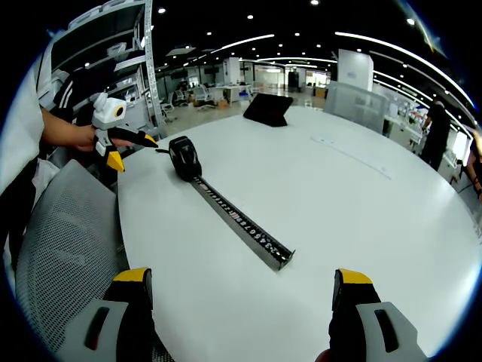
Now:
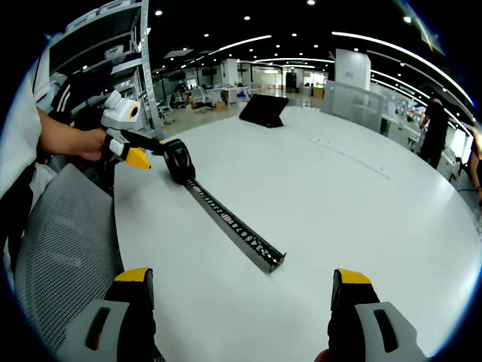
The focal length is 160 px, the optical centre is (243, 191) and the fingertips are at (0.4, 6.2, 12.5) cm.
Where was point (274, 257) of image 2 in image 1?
[282, 254]
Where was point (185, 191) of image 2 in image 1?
[192, 188]
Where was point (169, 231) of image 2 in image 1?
[176, 228]
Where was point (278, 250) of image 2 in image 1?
[287, 248]
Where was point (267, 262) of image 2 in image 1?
[276, 259]
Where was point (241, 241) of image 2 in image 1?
[250, 239]
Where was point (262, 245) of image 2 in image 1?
[271, 243]
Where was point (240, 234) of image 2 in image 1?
[249, 232]
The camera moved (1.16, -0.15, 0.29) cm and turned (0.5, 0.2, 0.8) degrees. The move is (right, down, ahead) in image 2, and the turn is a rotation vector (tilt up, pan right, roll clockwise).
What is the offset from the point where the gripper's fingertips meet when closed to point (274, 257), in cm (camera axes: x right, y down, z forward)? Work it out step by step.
Same point in image 1: (282, 254)
Lens distortion: small
Corrected for the turn = (282, 254) rotated by (-0.5, -0.2, -0.8) degrees = (282, 255)
Shift in x = 282 − 274 = 8 px, too small to triangulate
Depth by eye ≈ 17.6 cm
Right of the camera ≈ 3.6 cm
Down from the camera ≈ 7.7 cm
From the fingertips = (right, down, depth) − fingertips = (3.6, 7.7, 17.6) − (0.4, 6.2, 12.5) = (3.2, 1.5, 5.1) cm
Would closing now pinch that exact spot? no
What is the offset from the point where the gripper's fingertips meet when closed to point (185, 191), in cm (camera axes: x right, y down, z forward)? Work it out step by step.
Same point in image 1: (192, 188)
Lens distortion: small
Corrected for the turn = (192, 188) rotated by (-0.5, -0.2, -0.8) degrees = (191, 190)
Shift in x = 191 − 185 = 6 px, too small to triangulate
Depth by eye ≈ 31.2 cm
Right of the camera ≈ -11.8 cm
Down from the camera ≈ -0.1 cm
From the fingertips = (right, down, depth) − fingertips = (-11.8, -0.1, 31.2) − (0.4, 6.2, 12.5) = (-12.2, -6.3, 18.7) cm
Would closing now pinch that exact spot? no
